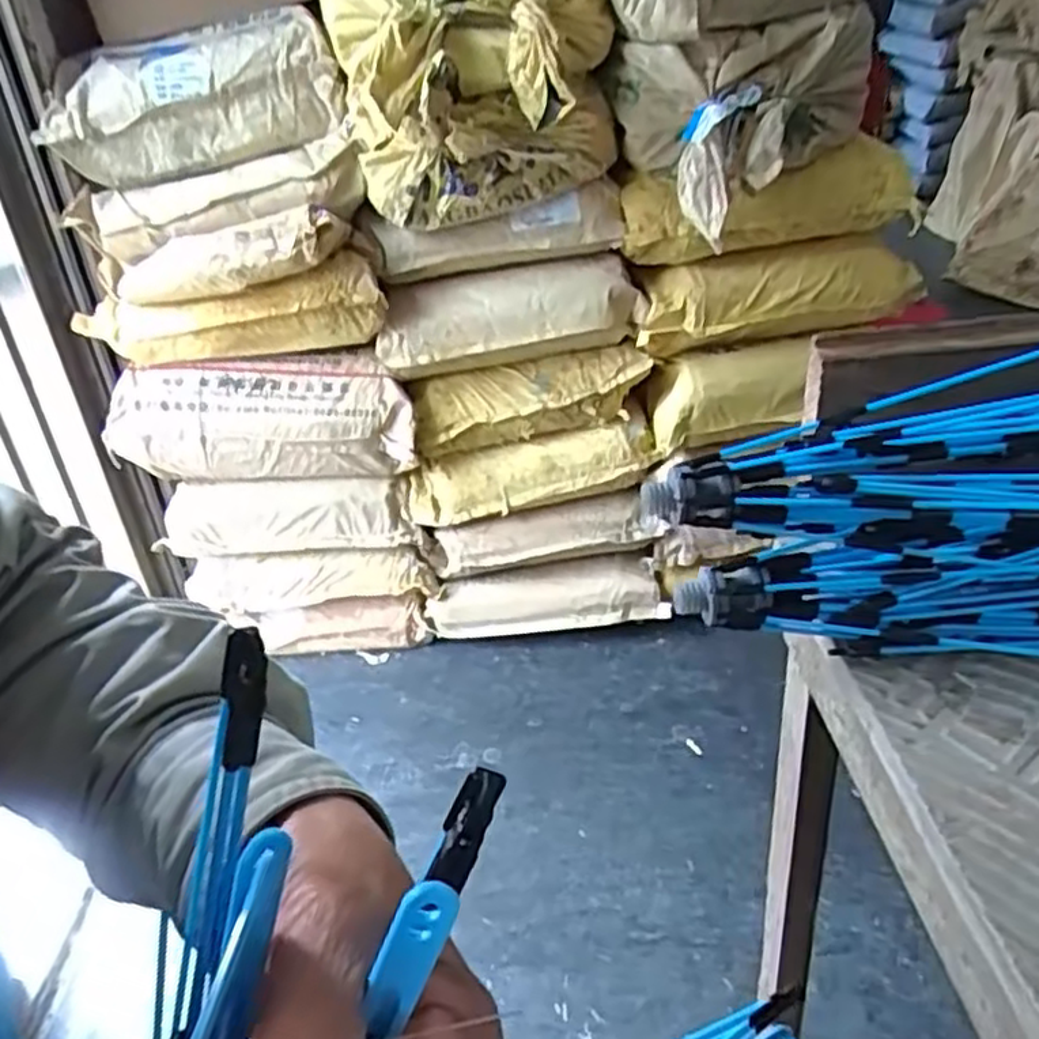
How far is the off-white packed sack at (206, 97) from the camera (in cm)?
119.3
